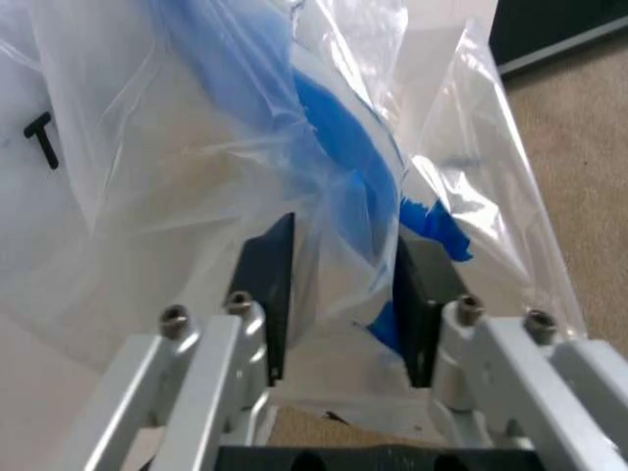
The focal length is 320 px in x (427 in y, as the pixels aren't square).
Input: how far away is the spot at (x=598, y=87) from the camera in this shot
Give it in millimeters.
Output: 808 mm
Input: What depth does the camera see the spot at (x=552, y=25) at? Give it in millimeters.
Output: 852 mm
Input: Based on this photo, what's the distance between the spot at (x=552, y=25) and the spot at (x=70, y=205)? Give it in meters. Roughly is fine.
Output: 1.11 m
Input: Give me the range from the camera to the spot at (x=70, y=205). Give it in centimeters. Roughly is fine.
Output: 20 cm
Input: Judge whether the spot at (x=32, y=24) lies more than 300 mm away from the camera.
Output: no
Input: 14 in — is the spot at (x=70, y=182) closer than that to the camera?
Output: yes
